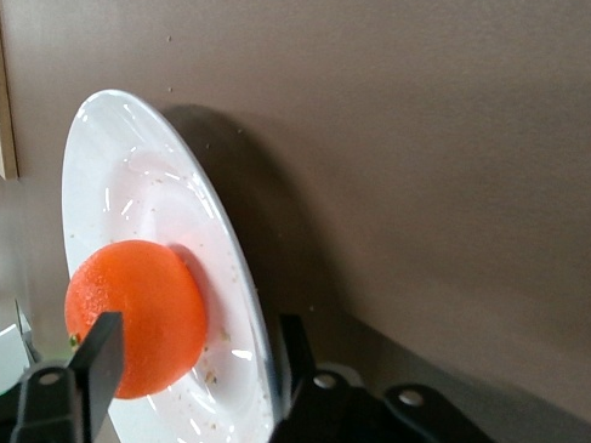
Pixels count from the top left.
left/right shift for the orange at pixel <141, 280> ... left: 3 centimetres
lateral gap from the fingertips to the plate at pixel <134, 181> ... left: 4 centimetres
in-hand camera vertical offset from the gripper axis to the plate at pixel <134, 181> ... up: 4 centimetres
